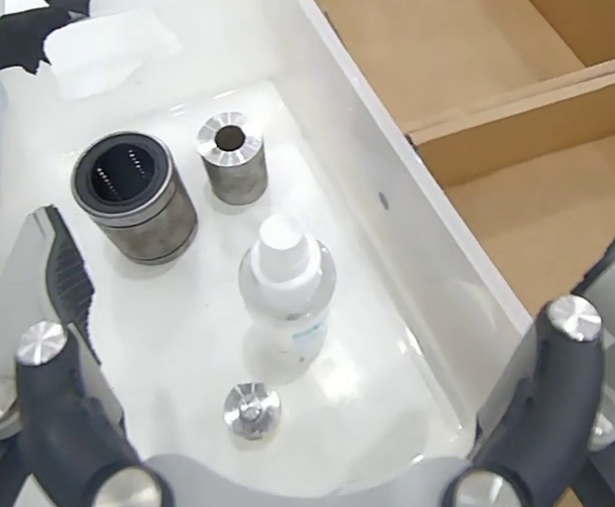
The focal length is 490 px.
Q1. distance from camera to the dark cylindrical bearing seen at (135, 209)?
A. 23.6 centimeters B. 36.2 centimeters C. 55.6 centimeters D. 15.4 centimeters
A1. A. 23.6 centimeters

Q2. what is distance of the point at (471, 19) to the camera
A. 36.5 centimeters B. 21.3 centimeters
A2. A. 36.5 centimeters

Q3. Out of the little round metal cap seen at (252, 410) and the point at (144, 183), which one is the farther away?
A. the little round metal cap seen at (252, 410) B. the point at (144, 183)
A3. B. the point at (144, 183)

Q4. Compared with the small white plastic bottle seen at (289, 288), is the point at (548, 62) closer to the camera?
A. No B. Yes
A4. A. No

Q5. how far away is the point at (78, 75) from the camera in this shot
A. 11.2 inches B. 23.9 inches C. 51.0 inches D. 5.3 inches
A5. A. 11.2 inches

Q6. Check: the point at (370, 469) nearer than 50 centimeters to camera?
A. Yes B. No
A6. A. Yes

